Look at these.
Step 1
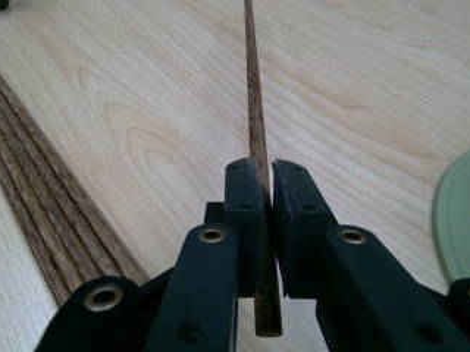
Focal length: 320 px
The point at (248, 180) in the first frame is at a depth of 9.4 cm.
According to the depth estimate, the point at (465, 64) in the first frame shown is 23.8 cm from the camera.
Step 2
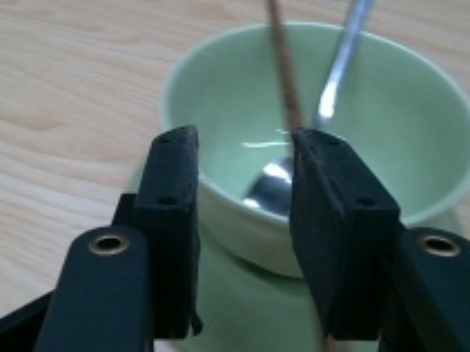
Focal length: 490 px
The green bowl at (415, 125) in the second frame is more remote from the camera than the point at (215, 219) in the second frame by 4.5 cm.
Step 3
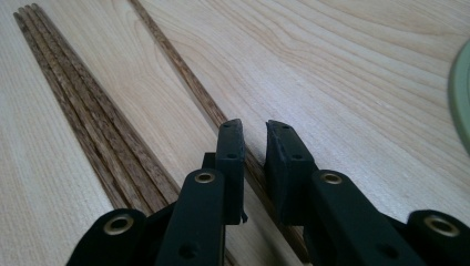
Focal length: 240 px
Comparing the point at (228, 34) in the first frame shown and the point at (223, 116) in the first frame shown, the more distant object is the point at (228, 34) in the first frame shown.
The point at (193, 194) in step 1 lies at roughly 16.5 cm from the camera.
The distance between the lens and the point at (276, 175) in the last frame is 8.1 cm.
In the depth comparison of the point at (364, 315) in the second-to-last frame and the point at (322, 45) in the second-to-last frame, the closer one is the point at (364, 315) in the second-to-last frame.
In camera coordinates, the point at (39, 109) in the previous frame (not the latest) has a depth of 28.4 cm.
